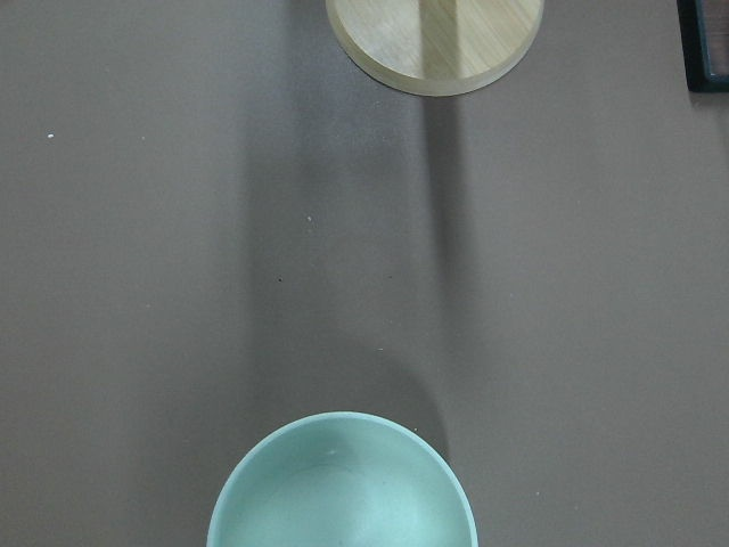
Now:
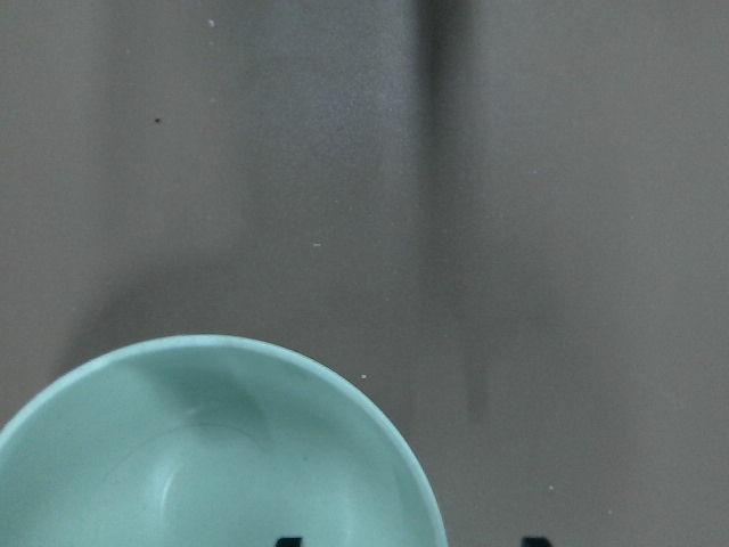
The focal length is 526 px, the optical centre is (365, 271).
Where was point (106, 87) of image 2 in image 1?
[248, 261]
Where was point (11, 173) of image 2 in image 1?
[194, 318]
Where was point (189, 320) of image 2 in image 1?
[306, 401]
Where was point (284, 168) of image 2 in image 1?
[357, 302]
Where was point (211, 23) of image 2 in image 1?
[309, 218]
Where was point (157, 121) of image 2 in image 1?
[280, 280]
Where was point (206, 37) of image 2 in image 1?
[305, 226]
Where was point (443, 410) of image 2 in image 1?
[466, 448]
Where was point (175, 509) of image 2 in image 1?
[307, 520]
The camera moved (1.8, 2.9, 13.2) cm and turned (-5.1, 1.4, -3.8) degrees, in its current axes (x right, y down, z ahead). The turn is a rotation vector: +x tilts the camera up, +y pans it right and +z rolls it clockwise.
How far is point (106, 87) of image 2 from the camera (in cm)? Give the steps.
In image 1: (248, 261)
Lens distortion: small
Corrected for the turn = (248, 261) rotated by (5.1, -1.4, 3.8) degrees = (236, 206)
Parallax in x = 236 - 106 = 130 px
Pixels from centre = 236 - 365 = -129 px
Depth = (focal length · move right - pixels from centre · move ahead) / parallax = (526 · 1.8 - (-129) · 13.2) / 130 = (946.8 - (-1702.8)) / 130 = 2649.6 / 130 = 20.4 cm
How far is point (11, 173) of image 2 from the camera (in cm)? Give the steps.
In image 1: (194, 318)
Lens distortion: small
Corrected for the turn = (194, 318) rotated by (5.1, -1.4, 3.8) degrees = (179, 259)
Parallax in x = 179 - 11 = 168 px
Pixels from centre = 179 - 365 = -186 px
Depth = (focal length · move right - pixels from centre · move ahead) / parallax = (526 · 1.8 - (-186) · 13.2) / 168 = (946.8 - (-2455.2)) / 168 = 3402 / 168 = 20.2 cm
